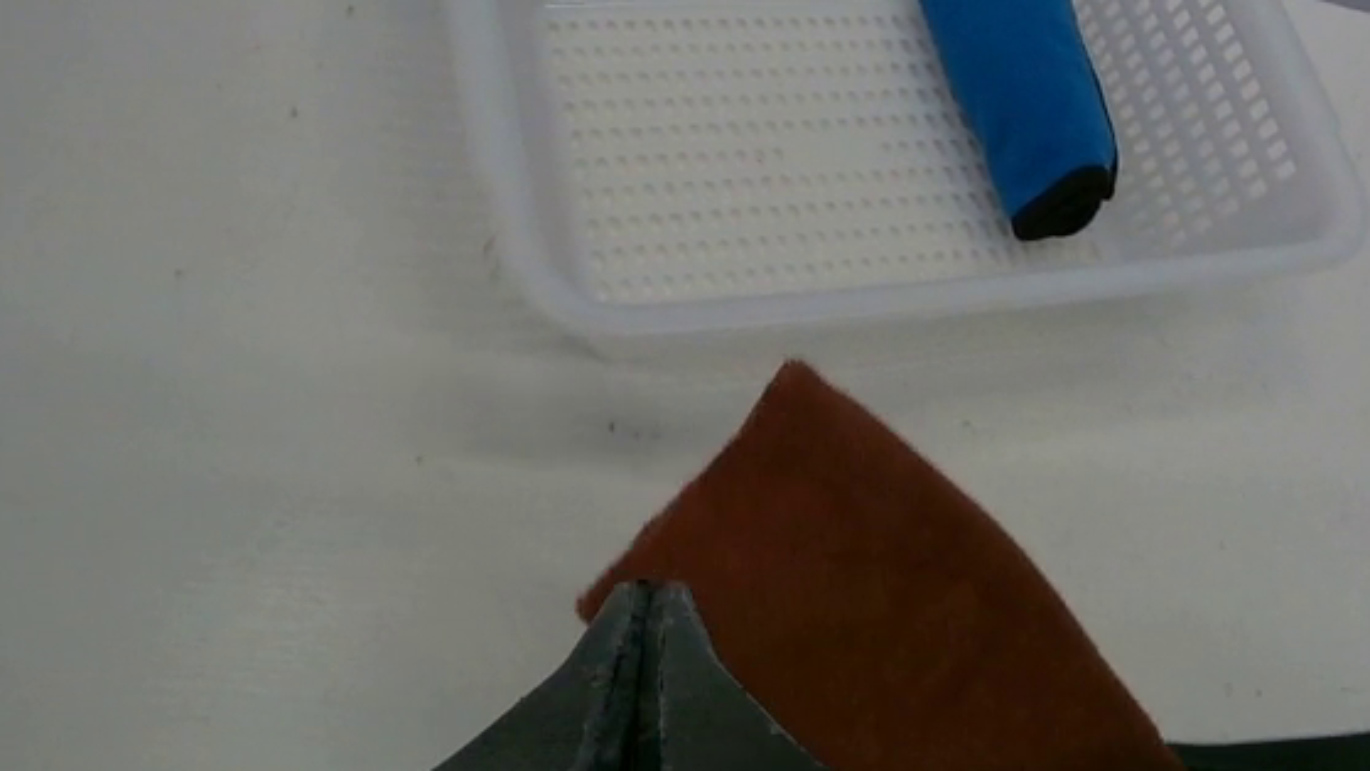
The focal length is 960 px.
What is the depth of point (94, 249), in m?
0.374
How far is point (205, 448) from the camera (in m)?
0.356
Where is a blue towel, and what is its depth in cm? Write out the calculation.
Pixel: (1000, 13)
Endpoints: (965, 109), (1092, 62)
Apparent span = √((1092 - 965)² + (109 - 62)²) = 135 px
Real span ≈ 6.1 cm
Distance = focal length × real span / apparent span = 960 × 6.1 / 135 = 43.4 cm
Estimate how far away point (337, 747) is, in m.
0.332
